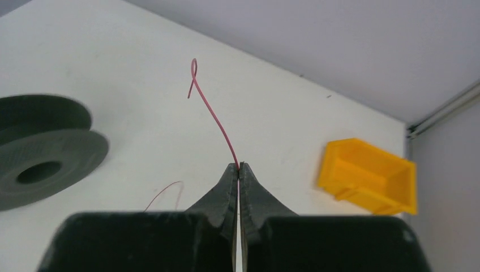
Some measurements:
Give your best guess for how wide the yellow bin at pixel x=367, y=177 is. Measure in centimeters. 13.2
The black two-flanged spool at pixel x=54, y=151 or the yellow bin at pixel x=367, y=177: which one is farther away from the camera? yellow bin
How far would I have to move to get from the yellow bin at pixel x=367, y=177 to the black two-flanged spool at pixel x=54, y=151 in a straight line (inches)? 24.0
